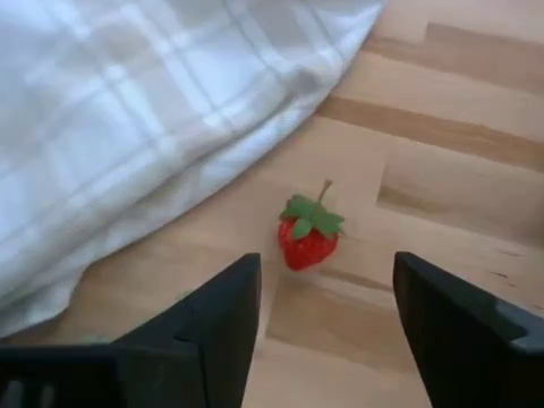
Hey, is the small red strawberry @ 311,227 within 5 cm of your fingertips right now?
no
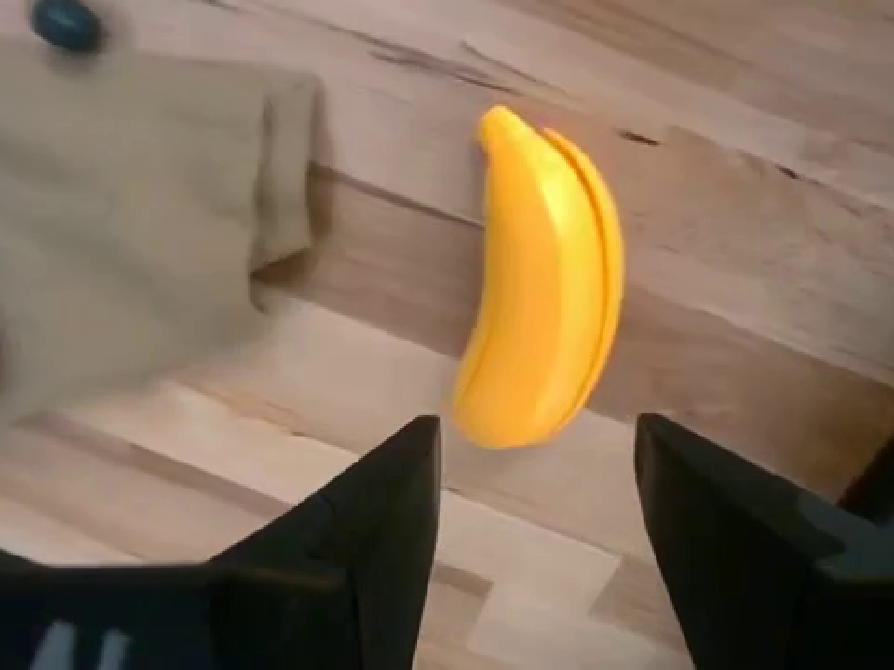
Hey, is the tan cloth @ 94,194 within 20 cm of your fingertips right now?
yes
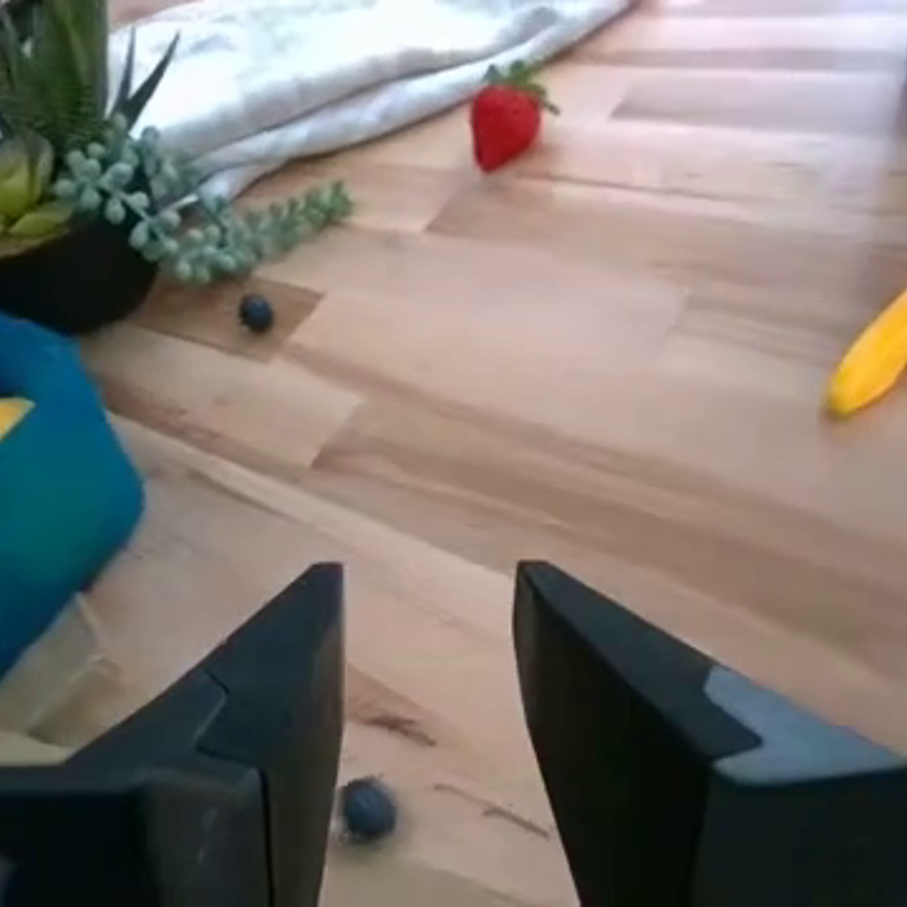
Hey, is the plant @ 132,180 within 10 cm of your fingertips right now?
no
